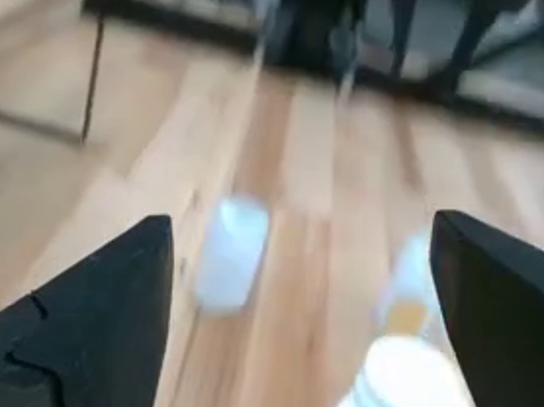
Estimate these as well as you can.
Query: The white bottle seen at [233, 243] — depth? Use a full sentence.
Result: Relative to the camera, the white bottle seen at [233, 243] sits at a depth of 34.0 cm.
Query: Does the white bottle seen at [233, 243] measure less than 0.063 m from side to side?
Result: Yep.
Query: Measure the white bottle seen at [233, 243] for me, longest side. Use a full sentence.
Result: The overall length of the white bottle seen at [233, 243] works out to 6.8 cm.
